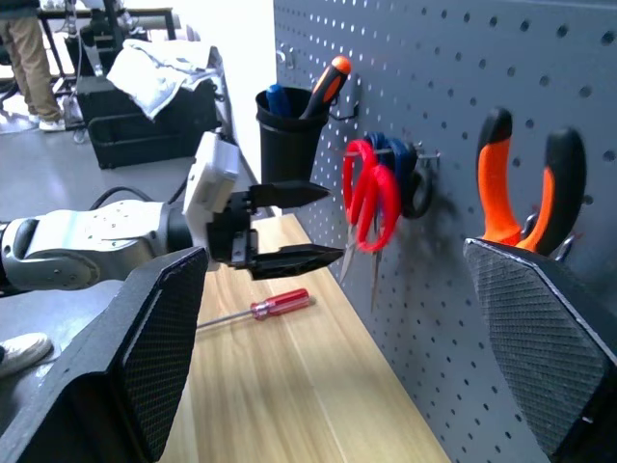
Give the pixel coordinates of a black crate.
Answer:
(145, 141)

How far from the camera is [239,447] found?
378mm

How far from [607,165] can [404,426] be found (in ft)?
1.050

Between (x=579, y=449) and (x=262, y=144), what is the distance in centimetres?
41.4

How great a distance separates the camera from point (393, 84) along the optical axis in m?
0.333

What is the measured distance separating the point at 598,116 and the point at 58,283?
1.299 feet

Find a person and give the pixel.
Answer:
(30, 48)

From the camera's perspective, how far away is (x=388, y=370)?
0.449 meters

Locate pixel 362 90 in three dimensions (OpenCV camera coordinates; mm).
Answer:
(60, -144, 389)

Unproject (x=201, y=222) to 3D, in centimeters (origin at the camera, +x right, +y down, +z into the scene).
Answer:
(-8.0, -0.6, 29.8)

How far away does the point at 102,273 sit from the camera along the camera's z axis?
12.77 inches

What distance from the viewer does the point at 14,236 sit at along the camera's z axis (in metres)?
0.315

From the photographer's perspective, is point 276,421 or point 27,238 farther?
point 276,421

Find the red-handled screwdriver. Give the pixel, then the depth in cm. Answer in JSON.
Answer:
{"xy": [256, 309], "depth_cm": 52.1}

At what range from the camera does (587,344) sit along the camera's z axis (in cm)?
6.1

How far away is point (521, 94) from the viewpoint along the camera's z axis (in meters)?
0.219

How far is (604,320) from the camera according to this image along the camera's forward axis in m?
0.063

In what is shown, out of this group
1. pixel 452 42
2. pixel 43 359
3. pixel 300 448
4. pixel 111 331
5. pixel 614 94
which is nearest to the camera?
pixel 111 331

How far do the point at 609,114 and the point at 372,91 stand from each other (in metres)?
0.223

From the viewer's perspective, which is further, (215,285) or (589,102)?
(215,285)
